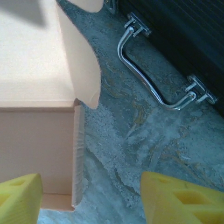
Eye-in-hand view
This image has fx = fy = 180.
Is the gripper going to be short of the metal handle located at x=141, y=76 even after moving 30 cm in the direction it points?
=> No.
hand lined up w/ the metal handle located at x=141, y=76 to within 3 cm?
=> No.
